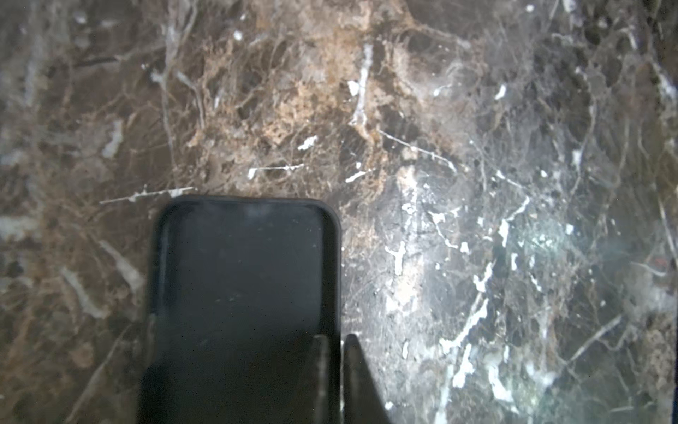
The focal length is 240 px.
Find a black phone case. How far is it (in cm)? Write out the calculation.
Position in the image: (245, 272)
Opposite edges: (148, 309), (339, 313)
Apparent size = √((339 - 148)² + (313 - 309)²) = 191 px
True size ≈ 7.9 cm
Depth = focal length · true size / apparent size = 240 · 7.9 / 191 = 9.9 cm
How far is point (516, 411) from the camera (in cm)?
12.1
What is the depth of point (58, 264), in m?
0.092
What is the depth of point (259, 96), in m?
0.110
